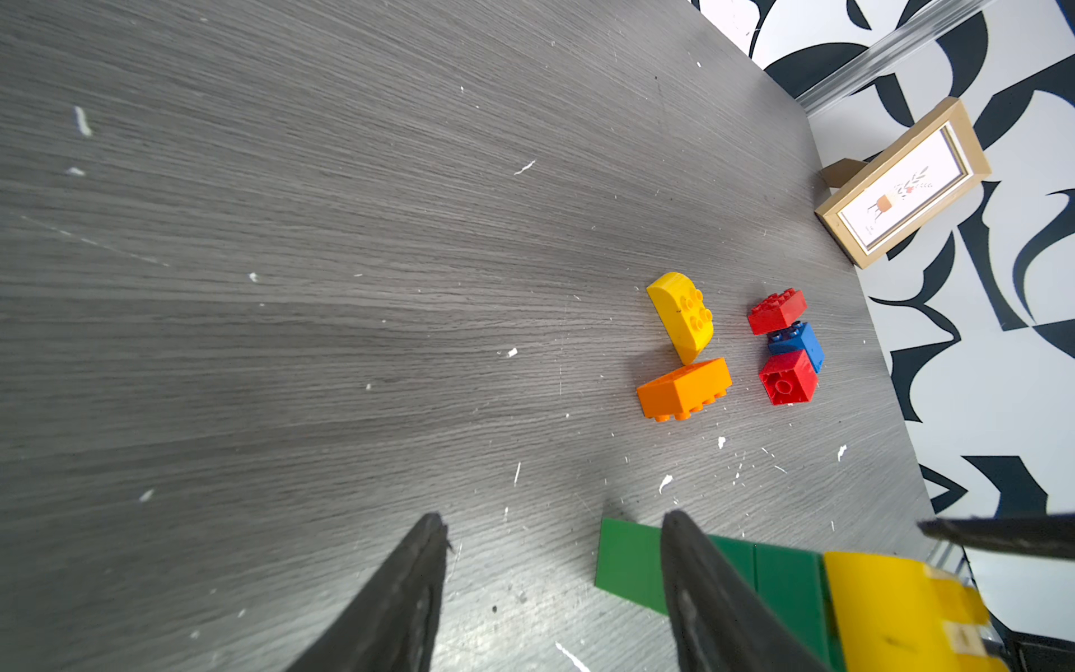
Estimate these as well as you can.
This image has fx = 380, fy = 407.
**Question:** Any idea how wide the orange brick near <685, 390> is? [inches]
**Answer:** around 1.0 inches

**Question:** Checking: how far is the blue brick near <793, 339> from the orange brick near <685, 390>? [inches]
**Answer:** around 8.0 inches

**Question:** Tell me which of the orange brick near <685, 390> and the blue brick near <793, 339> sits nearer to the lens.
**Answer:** the orange brick

